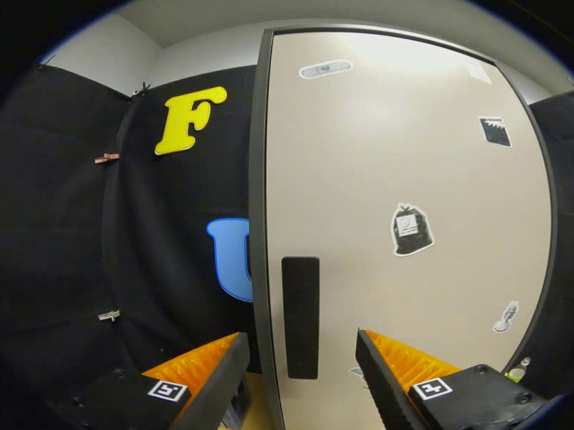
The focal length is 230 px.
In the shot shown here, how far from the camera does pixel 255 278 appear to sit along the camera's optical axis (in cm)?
21.8

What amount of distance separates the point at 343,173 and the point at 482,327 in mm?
241

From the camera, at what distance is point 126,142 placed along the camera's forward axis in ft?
2.393

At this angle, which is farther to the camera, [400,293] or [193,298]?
[193,298]

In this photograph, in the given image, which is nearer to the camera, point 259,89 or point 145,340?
point 259,89

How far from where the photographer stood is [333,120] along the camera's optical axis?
20.2 centimetres

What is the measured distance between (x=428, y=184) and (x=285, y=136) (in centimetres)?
14.1

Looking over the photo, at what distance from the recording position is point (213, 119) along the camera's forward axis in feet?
2.325

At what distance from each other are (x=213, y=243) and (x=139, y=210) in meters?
0.323

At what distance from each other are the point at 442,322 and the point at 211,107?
887 millimetres

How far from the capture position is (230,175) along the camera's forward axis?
678mm

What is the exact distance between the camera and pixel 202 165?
0.694 meters

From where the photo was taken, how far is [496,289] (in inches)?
6.02

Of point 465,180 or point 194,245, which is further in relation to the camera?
point 194,245

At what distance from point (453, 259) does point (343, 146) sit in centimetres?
15.5

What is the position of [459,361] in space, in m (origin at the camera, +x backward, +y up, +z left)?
(-0.156, -0.186, -0.197)

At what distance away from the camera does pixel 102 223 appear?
66.0 centimetres

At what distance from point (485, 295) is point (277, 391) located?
0.279 m

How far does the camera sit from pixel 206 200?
0.677 meters

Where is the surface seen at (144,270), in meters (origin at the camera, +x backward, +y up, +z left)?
(-0.660, -0.197, 0.484)

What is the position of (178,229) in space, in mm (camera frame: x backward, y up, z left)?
(-678, -46, 343)
